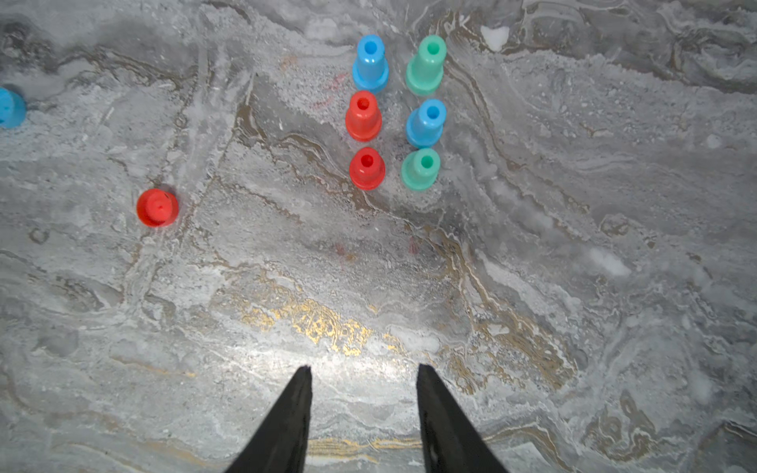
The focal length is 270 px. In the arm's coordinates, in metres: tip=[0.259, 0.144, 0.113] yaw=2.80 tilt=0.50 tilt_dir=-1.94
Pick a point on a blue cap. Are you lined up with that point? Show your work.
Blue cap: at (371, 66)
Spot straight below the gripper: (366, 308)
Gap right in the picture ~ 0.002 m
Gap up in the picture ~ 0.152 m
Picture right, in the arm's axes = (cos(yaw), sin(yaw)) = (cos(2.80), sin(2.80)) = (-0.942, 0.335)
Picture up, in the arm's axes = (-sin(yaw), cos(yaw)) = (-0.335, -0.942)
Move = gap right * picture right + gap up * picture up = 0.002 * (-0.942, 0.335) + 0.152 * (-0.335, -0.942) = (-0.053, -0.143) m
New position = tip + move = (0.259, 0.144) + (-0.053, -0.143) = (0.206, 0.001) m
Length of the move = sqrt((-0.053)**2 + (-0.143)**2) = 0.153 m
Lined up (within 0.02 m)? 0.153 >= 0.02, so no
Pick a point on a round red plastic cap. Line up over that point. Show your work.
Round red plastic cap: at (366, 166)
Spot straight below the gripper: (366, 308)
Gap right in the picture ~ 0.000 m
Gap up in the picture ~ 0.093 m
Picture right, in the arm's axes = (cos(yaw), sin(yaw)) = (cos(2.80), sin(2.80)) = (-0.942, 0.335)
Picture up, in the arm's axes = (-sin(yaw), cos(yaw)) = (-0.335, -0.942)
Move = gap right * picture right + gap up * picture up = 0.000 * (-0.942, 0.335) + 0.093 * (-0.335, -0.942) = (-0.031, -0.088) m
New position = tip + move = (0.259, 0.144) + (-0.031, -0.088) = (0.228, 0.056) m
Length of the move = sqrt((-0.031)**2 + (-0.088)**2) = 0.093 m
Lined up before moving (within 0.02 m)? 0.093 >= 0.02, so no
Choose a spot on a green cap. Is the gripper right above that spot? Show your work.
Green cap: at (424, 73)
Spot straight below the gripper: (366, 308)
Gap right in the picture ~ 0.037 m
Gap up in the picture ~ 0.151 m
Picture right, in the arm's axes = (cos(yaw), sin(yaw)) = (cos(2.80), sin(2.80)) = (-0.942, 0.335)
Picture up, in the arm's axes = (-sin(yaw), cos(yaw)) = (-0.335, -0.942)
Move = gap right * picture right + gap up * picture up = 0.037 * (-0.942, 0.335) + 0.151 * (-0.335, -0.942) = (-0.085, -0.130) m
New position = tip + move = (0.259, 0.144) + (-0.085, -0.130) = (0.174, 0.014) m
Length of the move = sqrt((-0.085)**2 + (-0.130)**2) = 0.155 m
Lined up (within 0.02 m)? 0.155 >= 0.02, so no
